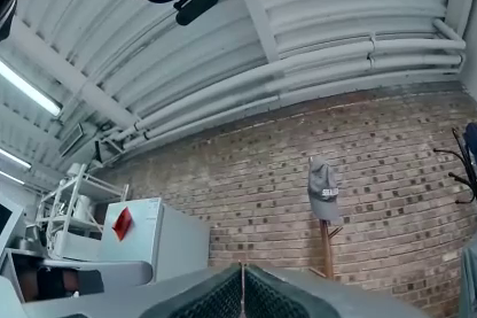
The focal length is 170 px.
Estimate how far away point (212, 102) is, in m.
1.568
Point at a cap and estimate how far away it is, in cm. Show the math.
Location: (321, 180)
Endpoints: (307, 190), (337, 188)
Size in the image = sqrt((337 - 307)^2 + (190 - 188)^2) = 30 px
Actual size: about 12.6 cm
Distance from the camera = focal length * actual size / size in the image = 170 * 12.6 / 30 = 71.4 cm
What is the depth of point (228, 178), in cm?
147.6
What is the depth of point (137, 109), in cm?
204.6
